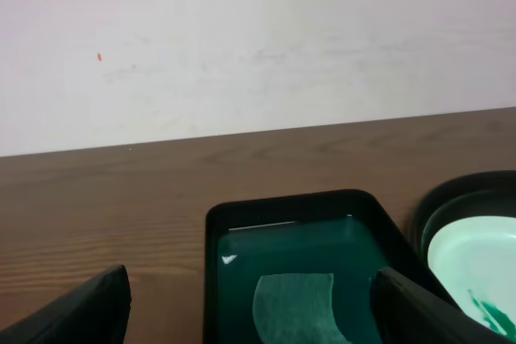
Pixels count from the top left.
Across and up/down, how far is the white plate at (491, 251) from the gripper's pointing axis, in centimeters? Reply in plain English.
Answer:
The sideways and vertical offset from the gripper's axis to the white plate at (491, 251) is 24.1 cm right and 13.4 cm down.
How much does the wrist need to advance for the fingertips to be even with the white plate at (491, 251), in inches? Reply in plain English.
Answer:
Projected onto the approach axis, the distance from the fingertips to the white plate at (491, 251) comes to 6.7 in.
